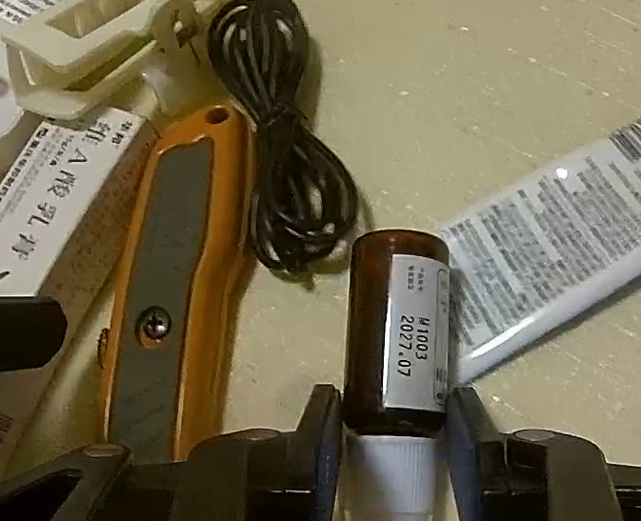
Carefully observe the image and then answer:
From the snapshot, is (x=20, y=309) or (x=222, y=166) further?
(x=222, y=166)

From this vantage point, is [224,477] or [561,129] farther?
[561,129]

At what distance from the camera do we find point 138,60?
0.207 m

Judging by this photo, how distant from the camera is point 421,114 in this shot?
8.35 inches

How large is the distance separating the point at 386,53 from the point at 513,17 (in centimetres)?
4.5

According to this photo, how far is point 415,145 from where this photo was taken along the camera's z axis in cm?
20.8

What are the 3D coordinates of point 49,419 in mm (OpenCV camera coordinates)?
(-80, 47, 195)

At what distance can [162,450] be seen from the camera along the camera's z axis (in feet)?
0.554

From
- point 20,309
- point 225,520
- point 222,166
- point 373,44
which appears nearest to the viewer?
point 225,520

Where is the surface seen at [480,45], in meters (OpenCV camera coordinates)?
(0.051, -0.070, 0.219)

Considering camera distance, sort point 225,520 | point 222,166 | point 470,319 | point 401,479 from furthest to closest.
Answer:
point 222,166
point 470,319
point 401,479
point 225,520

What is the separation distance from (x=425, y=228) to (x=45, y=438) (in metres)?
0.126

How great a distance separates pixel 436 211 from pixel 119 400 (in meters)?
0.100

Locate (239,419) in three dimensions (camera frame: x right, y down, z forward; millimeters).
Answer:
(-22, 42, 184)

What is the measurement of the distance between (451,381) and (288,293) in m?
0.052

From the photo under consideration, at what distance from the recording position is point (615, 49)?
0.206 meters

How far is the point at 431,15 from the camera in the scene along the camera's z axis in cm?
22.9

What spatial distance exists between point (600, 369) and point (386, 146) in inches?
3.57

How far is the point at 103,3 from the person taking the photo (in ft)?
0.710

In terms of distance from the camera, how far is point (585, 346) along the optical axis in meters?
0.171

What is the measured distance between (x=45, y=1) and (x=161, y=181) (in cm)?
8.7

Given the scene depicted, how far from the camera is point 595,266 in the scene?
0.549 ft

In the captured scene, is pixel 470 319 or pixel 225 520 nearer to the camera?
pixel 225 520
